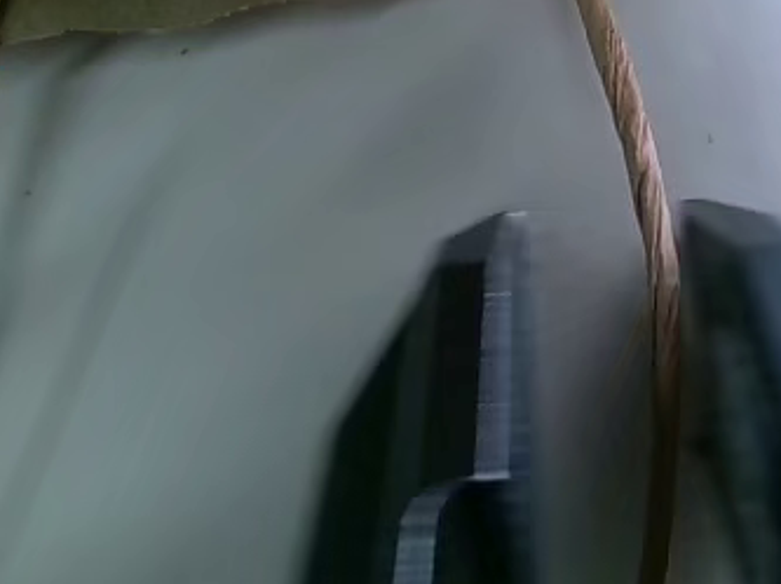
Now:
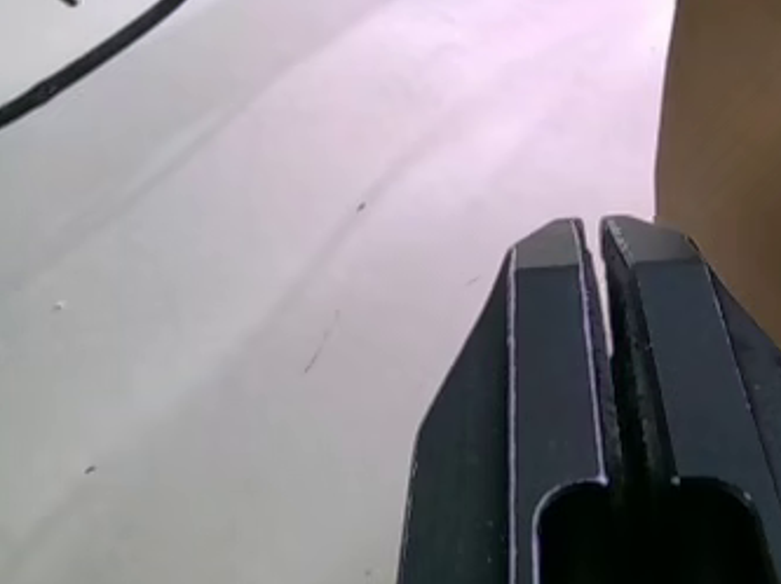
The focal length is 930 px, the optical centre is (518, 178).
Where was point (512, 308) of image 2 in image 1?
on the gripper
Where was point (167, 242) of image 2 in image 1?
out of view
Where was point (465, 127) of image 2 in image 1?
out of view
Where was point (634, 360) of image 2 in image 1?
on the gripper
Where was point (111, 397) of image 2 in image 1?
out of view
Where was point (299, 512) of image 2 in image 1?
out of view
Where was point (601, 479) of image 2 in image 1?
on the gripper
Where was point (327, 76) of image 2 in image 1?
out of view
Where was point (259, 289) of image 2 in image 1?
out of view
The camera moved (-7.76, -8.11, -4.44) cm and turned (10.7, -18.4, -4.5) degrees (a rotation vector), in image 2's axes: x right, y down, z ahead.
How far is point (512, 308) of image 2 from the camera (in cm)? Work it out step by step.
In image 1: it moves with the camera, so can't triangulate
Estimated depth ≈ 7.7 cm
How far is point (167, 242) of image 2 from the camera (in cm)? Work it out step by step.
In image 1: out of view, so can't triangulate
Estimated depth ≈ 28.3 cm
